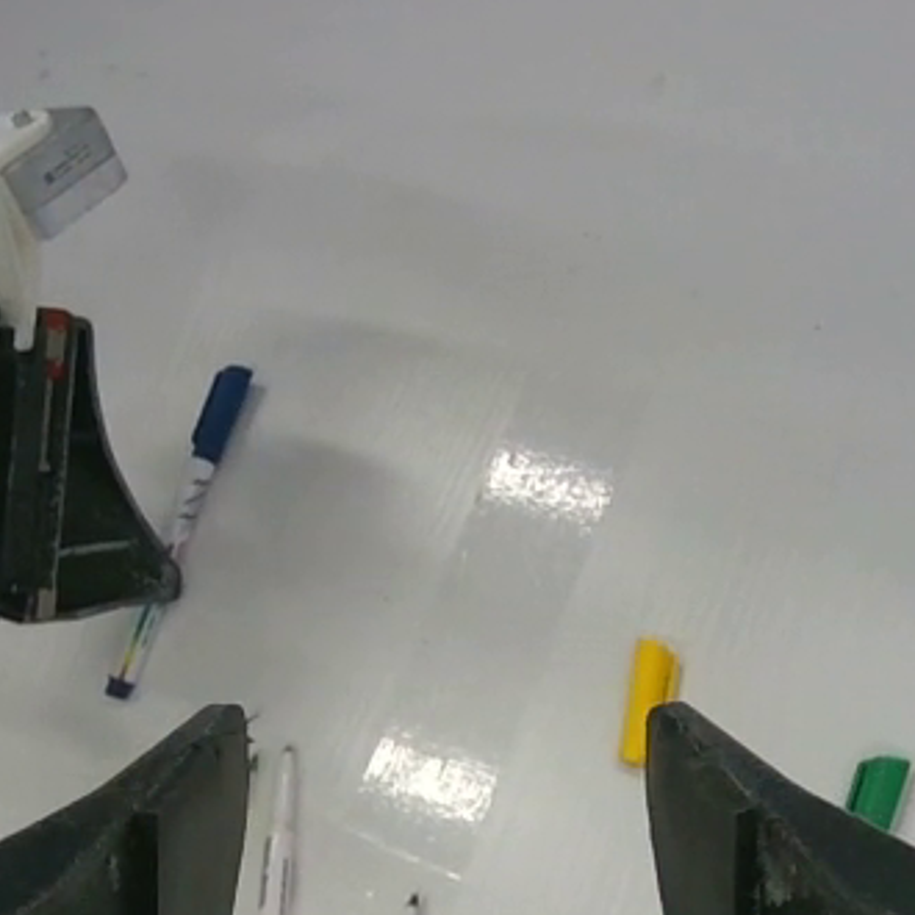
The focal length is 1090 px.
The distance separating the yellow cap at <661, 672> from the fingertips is 8.8 inches.
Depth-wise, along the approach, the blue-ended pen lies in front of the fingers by 10.4 inches.
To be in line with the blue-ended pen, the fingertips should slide 3.5 inches left.
